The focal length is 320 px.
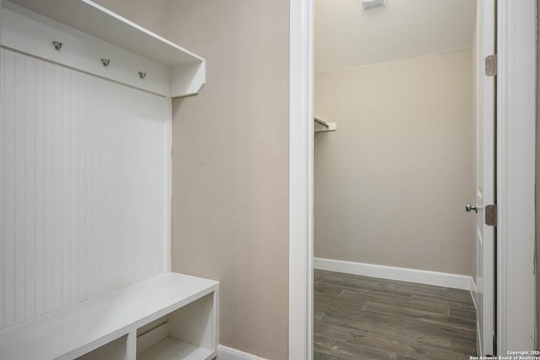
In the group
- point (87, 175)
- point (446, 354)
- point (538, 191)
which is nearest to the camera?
point (538, 191)

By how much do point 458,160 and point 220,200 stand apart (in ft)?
7.76

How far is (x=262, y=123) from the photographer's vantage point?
1607 mm

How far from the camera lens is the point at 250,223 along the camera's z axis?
5.36 feet

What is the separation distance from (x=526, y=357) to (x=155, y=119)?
200cm

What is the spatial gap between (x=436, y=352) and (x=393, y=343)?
24 centimetres

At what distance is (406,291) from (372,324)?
0.82m

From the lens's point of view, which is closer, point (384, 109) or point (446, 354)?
point (446, 354)

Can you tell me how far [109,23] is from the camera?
1.34 m

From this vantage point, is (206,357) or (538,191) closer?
(538,191)

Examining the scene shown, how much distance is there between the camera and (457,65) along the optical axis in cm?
291

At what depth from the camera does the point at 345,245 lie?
3435mm

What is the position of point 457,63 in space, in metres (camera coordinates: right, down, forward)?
(1.73, -1.07, 2.91)

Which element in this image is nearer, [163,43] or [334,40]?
[163,43]

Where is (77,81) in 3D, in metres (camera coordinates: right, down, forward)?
(-0.87, -0.44, 1.42)

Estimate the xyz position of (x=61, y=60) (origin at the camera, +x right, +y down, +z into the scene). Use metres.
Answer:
(-0.89, -0.51, 1.35)

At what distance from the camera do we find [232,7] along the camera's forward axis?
66.9 inches

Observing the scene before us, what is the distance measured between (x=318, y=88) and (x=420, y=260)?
209 cm

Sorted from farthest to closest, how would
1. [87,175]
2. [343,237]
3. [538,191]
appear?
[343,237], [87,175], [538,191]

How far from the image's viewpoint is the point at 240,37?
65.6 inches

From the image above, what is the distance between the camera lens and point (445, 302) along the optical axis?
262 cm

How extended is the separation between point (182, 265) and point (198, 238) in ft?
0.67

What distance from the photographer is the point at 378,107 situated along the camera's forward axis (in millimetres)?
3257
